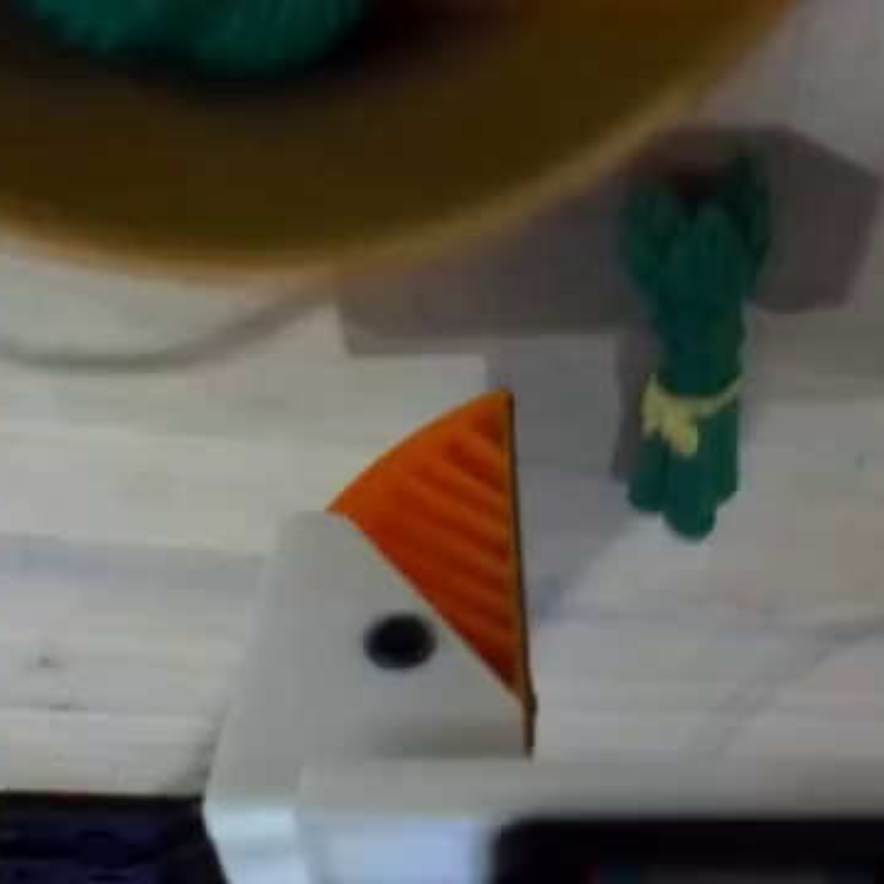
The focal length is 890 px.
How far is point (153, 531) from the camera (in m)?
0.266
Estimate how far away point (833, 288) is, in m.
0.233
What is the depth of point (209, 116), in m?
0.126
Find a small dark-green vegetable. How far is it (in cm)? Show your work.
Pixel: (688, 369)
Edges: (696, 173), (696, 538)
Span in the image = 538 − 173 = 365 px
True span ≈ 9.6 cm
Depth = focal length × true span / span in the image = 890 × 9.6 / 365 = 23.4 cm
